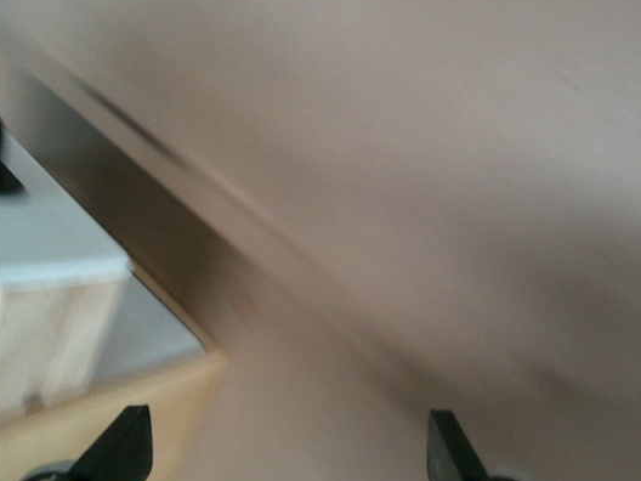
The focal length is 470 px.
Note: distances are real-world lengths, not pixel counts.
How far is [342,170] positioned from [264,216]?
0.072 meters

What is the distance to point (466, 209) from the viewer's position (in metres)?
0.260

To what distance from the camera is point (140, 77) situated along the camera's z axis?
0.402 meters

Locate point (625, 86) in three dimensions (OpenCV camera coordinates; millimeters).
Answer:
(142, -71, 216)

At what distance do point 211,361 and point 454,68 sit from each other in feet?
0.880

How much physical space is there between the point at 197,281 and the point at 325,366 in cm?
13.1

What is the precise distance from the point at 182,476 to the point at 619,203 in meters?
0.399

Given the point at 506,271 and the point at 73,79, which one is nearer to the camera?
the point at 506,271

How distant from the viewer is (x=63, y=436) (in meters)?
0.279

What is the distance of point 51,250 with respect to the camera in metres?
0.234

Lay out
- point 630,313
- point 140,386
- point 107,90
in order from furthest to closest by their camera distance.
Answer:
point 107,90 → point 140,386 → point 630,313

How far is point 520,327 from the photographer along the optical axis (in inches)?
9.82

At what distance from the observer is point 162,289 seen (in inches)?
15.83

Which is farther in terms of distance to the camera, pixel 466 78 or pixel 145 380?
pixel 145 380

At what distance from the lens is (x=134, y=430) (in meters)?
0.135

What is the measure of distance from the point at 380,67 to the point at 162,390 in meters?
0.265

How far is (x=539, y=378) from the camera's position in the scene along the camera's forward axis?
246 mm

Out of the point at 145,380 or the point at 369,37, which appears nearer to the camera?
the point at 369,37

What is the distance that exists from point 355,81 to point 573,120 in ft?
0.414

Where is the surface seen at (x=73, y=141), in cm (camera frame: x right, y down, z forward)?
(-24.3, -9.7, 46.2)

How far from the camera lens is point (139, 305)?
37.3 cm

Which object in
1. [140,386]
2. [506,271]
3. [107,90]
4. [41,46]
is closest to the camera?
[506,271]

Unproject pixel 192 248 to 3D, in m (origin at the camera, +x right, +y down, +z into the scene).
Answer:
(-0.103, 0.006, 0.380)
